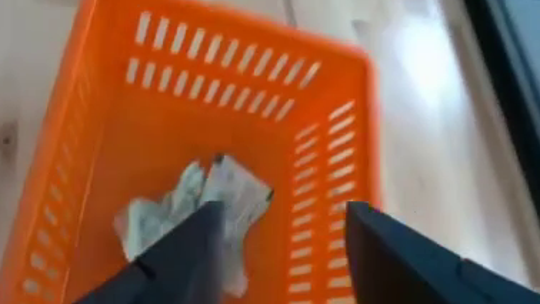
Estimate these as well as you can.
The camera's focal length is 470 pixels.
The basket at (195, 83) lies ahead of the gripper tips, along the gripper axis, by 0.10m.
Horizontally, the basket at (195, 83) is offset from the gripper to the left.
